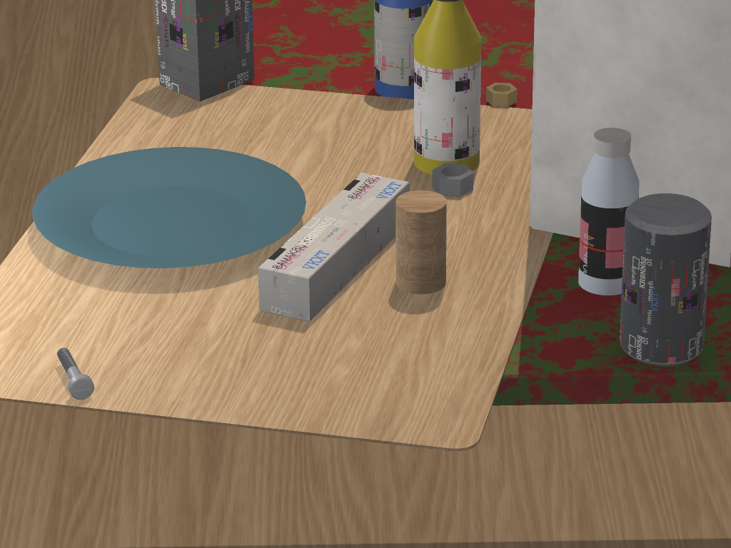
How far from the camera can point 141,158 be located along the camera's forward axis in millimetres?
2303

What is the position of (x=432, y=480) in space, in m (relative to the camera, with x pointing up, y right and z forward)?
(-0.253, 0.082, 3.144)

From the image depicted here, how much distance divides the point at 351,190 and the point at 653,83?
276 mm

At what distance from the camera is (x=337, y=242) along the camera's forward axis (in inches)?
82.74

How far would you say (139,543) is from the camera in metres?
3.028

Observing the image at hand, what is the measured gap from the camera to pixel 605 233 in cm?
208.0

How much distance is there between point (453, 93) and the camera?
226.6cm

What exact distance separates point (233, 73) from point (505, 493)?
0.846m

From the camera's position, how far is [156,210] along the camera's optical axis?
2.237 metres

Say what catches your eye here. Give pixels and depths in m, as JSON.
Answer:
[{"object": "can", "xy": [664, 279], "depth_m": 1.963}, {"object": "bottle", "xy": [606, 211], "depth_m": 2.071}]

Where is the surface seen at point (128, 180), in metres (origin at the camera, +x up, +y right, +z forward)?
(0.083, -0.211, 2.280)

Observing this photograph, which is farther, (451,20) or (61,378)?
(451,20)

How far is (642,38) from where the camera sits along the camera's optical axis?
208.6 cm

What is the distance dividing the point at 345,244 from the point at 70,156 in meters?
1.935

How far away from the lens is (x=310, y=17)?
104.13 inches

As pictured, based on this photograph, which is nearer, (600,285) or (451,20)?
(600,285)

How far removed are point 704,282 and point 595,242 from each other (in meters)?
0.133

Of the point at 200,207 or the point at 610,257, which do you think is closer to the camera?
the point at 610,257
